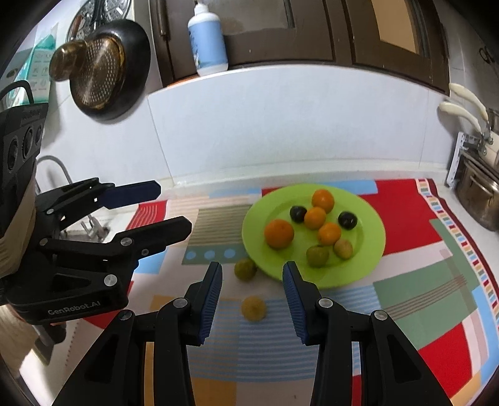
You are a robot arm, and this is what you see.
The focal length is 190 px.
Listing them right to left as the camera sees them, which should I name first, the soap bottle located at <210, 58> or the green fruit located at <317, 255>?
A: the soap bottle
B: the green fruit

B: the green fruit

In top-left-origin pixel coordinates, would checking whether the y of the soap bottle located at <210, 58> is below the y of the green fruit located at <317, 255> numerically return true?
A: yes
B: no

A: yes

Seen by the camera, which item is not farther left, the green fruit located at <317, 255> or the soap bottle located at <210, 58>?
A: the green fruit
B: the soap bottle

A: the green fruit

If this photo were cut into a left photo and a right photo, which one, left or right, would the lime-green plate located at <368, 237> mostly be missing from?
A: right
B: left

B: left

